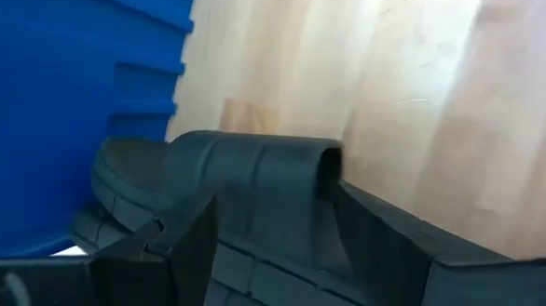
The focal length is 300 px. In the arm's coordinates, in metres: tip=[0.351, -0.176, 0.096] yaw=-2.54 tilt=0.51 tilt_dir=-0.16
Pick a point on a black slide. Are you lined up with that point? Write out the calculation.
Black slide: at (248, 170)
Where the gripper would land: (283, 191)
Offset right in the image ≈ -0.014 m
Offset up in the image ≈ 0.007 m
Image right, in the arm's axes = (cos(yaw), sin(yaw)) = (cos(-2.54), sin(-2.54)) = (-0.824, -0.566)
Image up, in the arm's axes = (-sin(yaw), cos(yaw)) = (0.566, -0.824)
Move = offset right · image right + offset up · image up = -0.014 · (-0.824, -0.566) + 0.007 · (0.566, -0.824) = (0.015, 0.002) m
Target = tip + move = (0.351, -0.176) + (0.015, 0.002) = (0.366, -0.174) m
Length of the move = √(0.015² + 0.002²) = 0.015 m
Lined up (within 0.02 m)? 0.015 < 0.02, so yes
